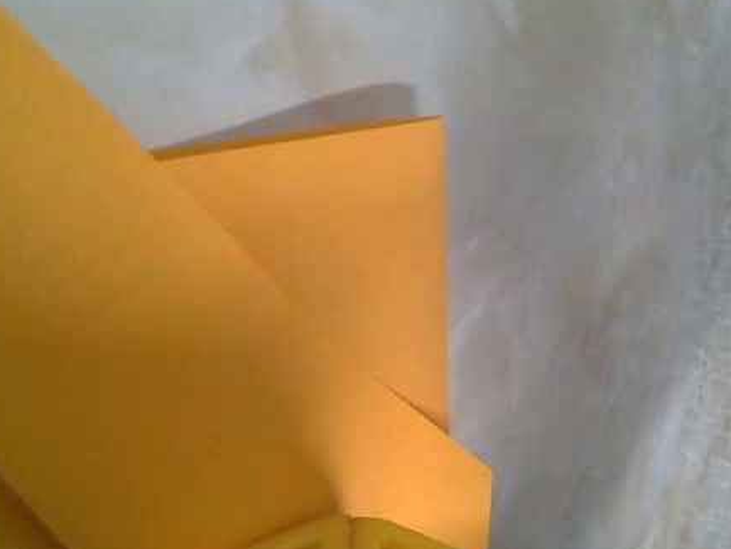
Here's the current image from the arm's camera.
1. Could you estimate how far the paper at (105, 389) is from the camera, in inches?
2.5 inches.
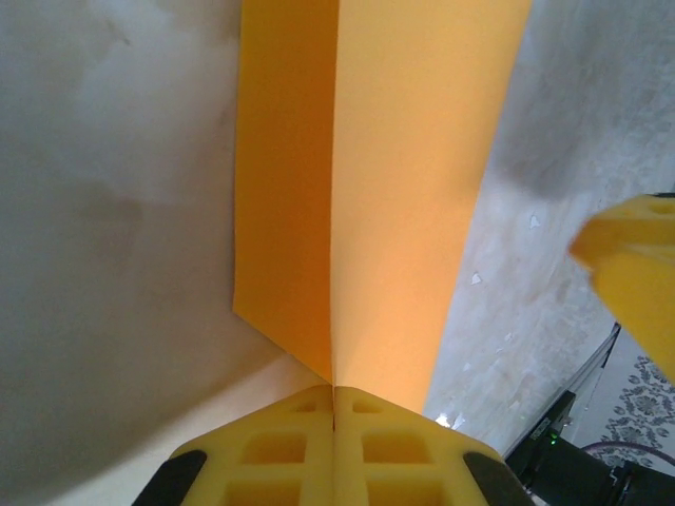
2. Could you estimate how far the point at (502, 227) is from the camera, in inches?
7.0 inches.
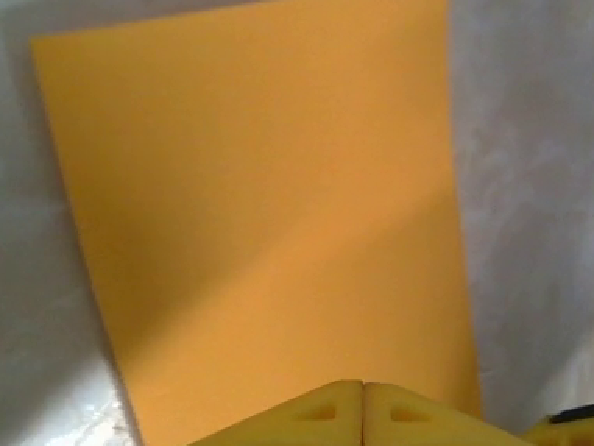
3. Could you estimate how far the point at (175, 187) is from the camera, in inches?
4.3 inches.
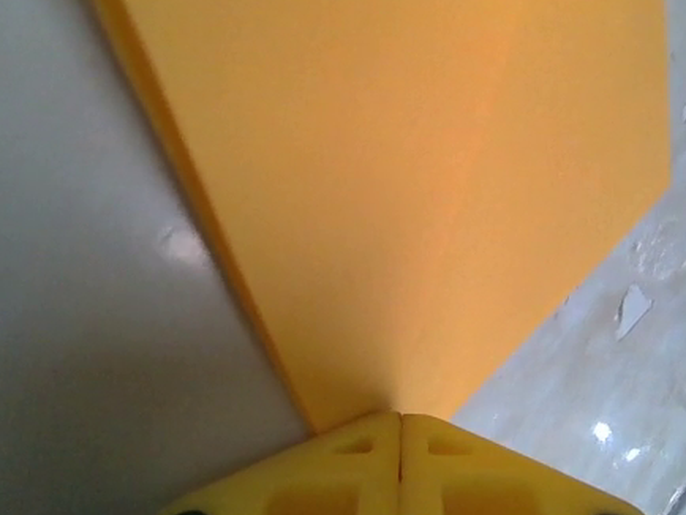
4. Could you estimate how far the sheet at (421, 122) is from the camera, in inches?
3.2 inches.
